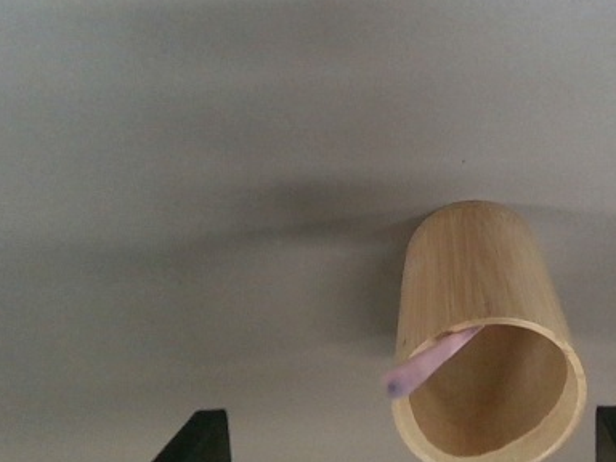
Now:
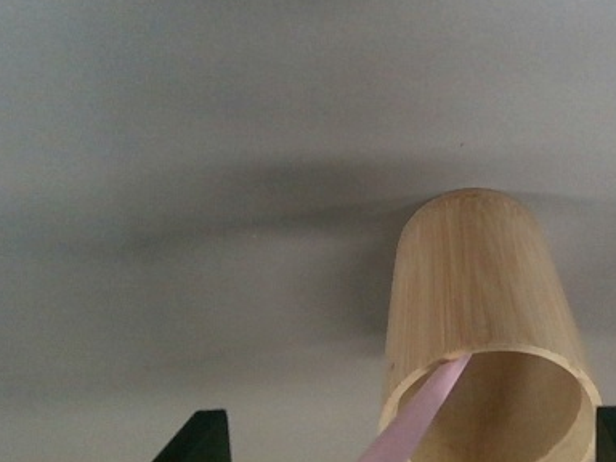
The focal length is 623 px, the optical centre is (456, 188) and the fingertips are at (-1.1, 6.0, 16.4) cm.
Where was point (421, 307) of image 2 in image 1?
[429, 293]
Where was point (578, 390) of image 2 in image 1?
[563, 362]
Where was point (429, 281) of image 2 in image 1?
[435, 274]
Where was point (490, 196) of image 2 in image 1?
[488, 206]
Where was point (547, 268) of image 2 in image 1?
[538, 264]
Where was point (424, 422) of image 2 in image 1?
[430, 391]
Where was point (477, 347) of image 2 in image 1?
[477, 321]
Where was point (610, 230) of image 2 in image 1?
[596, 238]
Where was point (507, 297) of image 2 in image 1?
[503, 283]
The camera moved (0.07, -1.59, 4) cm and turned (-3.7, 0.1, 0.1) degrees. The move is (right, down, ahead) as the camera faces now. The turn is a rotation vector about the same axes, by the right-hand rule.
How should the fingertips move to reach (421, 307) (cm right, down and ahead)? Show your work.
Match in image 1: (429, 293)
Lens distortion: small
Corrected for the turn = (429, 293) rotated by (3.7, -0.1, -0.1) degrees = (428, 252)
Shift in y = 252 - 307 = -55 px
Pixels from centre = 252 - 188 = 64 px
Depth = (focal length × move down - pixels from centre × move ahead) / shift = (623 × (-1.59) - 64 × 4) / (-55) = (-990.57 - 256) / (-55) = -1246.57 / (-55) = 22.7 cm
Right of the camera = (x - centre x) × depth / focal length = (421 - 456) × 22.7 / 623 = -1.3 cm
Down from the camera = (y - centre y) × depth / focal length = (307 - 188) × 22.7 / 623 = 4.3 cm
Offset = (right, down, depth) - fingertips = (-1.3, 4.3, 22.7) - (-1.1, 6.0, 16.4) = (-0.2, -1.7, 6.3) cm
Between the fingers? no
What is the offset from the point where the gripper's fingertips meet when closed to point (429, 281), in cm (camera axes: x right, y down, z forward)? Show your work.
Match in image 1: (435, 274)
Lens distortion: small
Corrected for the turn = (435, 274) rotated by (3.7, -0.1, -0.1) degrees = (434, 233)
Shift in y = 233 - 281 = -48 px
Pixels from centre = 233 - 188 = 45 px
Depth = (focal length × move down - pixels from centre × move ahead) / shift = (623 × (-1.59) - 45 × 4) / (-48) = (-990.57 - 180) / (-48) = -1170.57 / (-48) = 24.4 cm
Right of the camera = (x - centre x) × depth / focal length = (429 - 456) × 24.4 / 623 = -1.1 cm
Down from the camera = (y - centre y) × depth / focal length = (281 - 188) × 24.4 / 623 = 3.6 cm
Offset = (right, down, depth) - fingertips = (-1.1, 3.6, 24.4) - (-1.1, 6.0, 16.4) = (0.0, -2.4, 8.0) cm
Between the fingers? no
